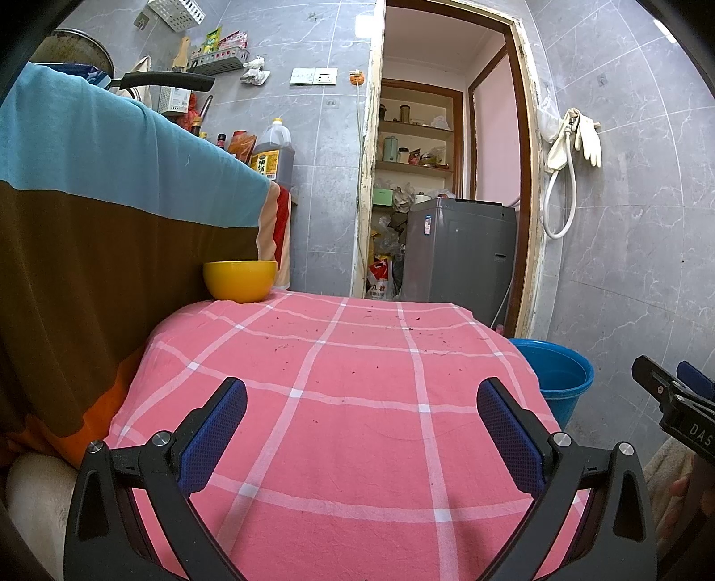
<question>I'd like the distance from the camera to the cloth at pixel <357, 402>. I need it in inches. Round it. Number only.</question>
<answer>8</answer>
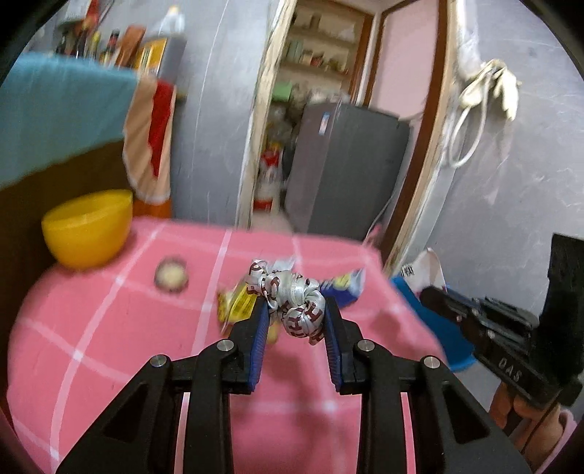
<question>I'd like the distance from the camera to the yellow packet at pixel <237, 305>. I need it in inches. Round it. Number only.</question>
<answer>7</answer>
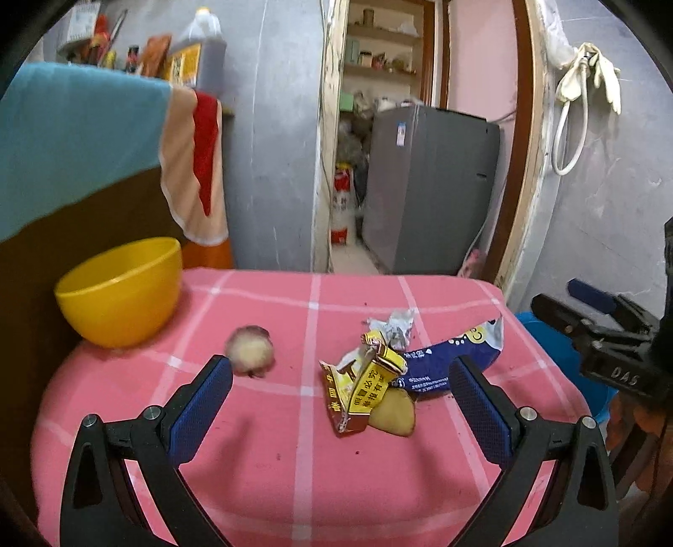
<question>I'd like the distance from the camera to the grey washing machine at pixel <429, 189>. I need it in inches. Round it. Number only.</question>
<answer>40</answer>
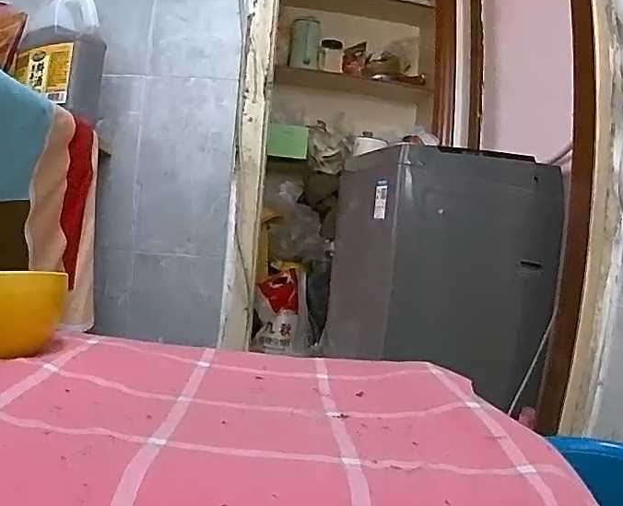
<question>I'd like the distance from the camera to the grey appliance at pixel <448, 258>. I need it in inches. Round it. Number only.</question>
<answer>54</answer>
